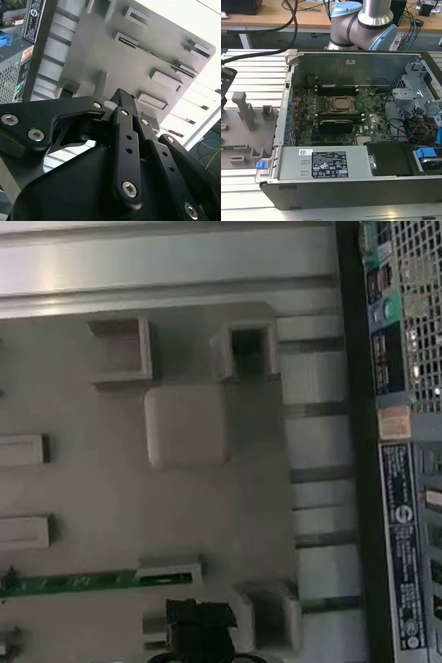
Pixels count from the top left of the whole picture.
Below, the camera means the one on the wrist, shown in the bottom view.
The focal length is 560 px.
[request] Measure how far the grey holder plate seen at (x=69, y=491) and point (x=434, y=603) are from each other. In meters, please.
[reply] About 0.216 m.
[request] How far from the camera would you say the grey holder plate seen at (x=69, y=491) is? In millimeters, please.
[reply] It's about 321 mm away.
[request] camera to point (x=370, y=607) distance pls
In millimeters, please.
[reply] The depth is 336 mm.
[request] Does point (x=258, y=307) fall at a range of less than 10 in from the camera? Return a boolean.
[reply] false
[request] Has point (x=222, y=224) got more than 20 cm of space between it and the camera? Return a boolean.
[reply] true
